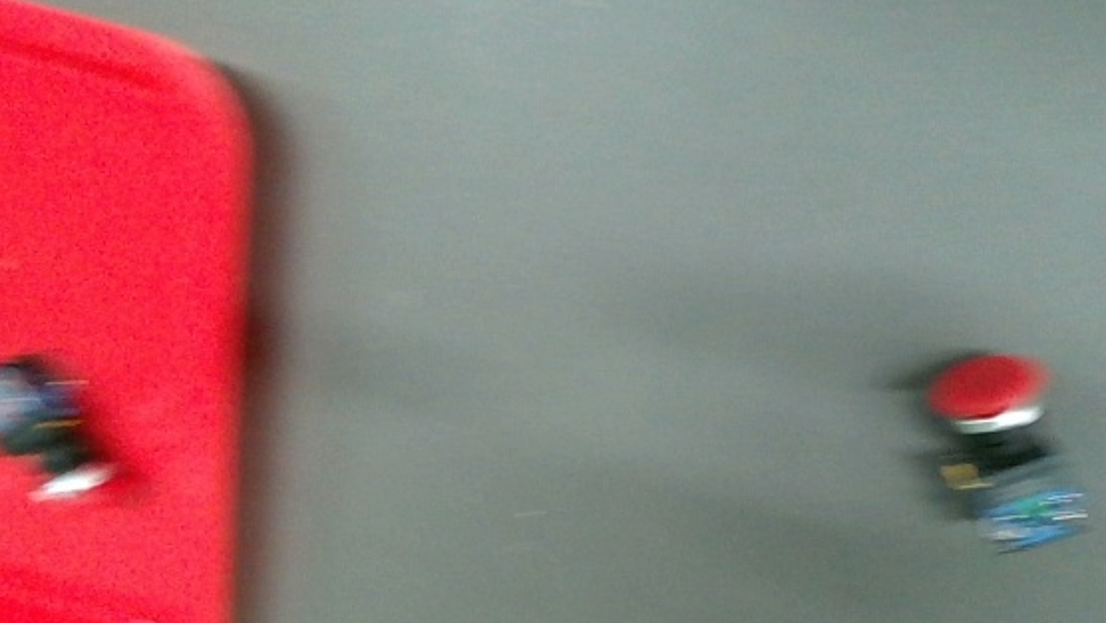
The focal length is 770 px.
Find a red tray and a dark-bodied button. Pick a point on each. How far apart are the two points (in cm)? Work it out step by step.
Red tray: pixel (116, 219), depth: about 33.5 cm
Dark-bodied button: pixel (36, 432), depth: about 34.9 cm
Offset across the image: about 10.4 cm
Depth offset = 34.9 - 33.5 = 1.4 cm
Total distance = sqrt(offset across the image^2 + depth offset^2) = sqrt(10.4^2 + 1.4^2) = 10.5 cm
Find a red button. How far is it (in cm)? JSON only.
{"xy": [995, 428], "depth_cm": 30.1}
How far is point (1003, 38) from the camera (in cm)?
27.7
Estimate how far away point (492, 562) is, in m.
0.384
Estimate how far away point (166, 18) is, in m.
0.303
